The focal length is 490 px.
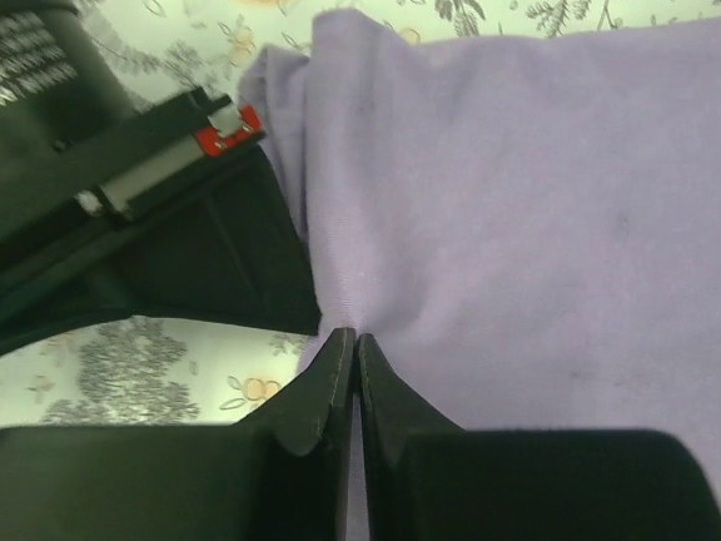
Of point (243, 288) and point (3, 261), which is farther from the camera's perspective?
point (243, 288)

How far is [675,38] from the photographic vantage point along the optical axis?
0.197 m

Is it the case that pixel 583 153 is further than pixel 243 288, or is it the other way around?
pixel 583 153

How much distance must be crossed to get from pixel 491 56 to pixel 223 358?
171 mm

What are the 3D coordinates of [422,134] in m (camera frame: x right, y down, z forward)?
(0.026, -0.056, 0.204)

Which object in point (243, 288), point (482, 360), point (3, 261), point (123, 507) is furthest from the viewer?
point (482, 360)

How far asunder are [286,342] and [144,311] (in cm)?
7.5

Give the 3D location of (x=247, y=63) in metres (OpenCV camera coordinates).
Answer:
(-0.052, -0.094, 0.225)

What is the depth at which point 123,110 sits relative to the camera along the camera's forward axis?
0.460 ft

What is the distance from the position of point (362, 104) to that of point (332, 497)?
0.173 meters

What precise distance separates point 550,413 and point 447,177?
10.2cm

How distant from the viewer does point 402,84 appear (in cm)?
20.5

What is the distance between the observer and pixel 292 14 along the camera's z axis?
0.226m

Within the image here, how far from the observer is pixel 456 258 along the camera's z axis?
19.7cm

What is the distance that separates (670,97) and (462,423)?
0.154 meters

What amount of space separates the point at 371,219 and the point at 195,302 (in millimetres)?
74

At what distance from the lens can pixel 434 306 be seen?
19.4 centimetres

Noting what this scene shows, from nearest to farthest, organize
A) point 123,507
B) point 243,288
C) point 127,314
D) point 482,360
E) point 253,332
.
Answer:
point 123,507 → point 127,314 → point 243,288 → point 482,360 → point 253,332

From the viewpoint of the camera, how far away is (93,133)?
5.08 inches

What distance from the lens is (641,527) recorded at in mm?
29

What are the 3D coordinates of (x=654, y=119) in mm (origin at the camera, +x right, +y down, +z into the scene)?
(117, -60, 196)

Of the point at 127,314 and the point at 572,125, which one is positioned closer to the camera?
the point at 127,314

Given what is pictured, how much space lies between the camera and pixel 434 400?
0.190 metres
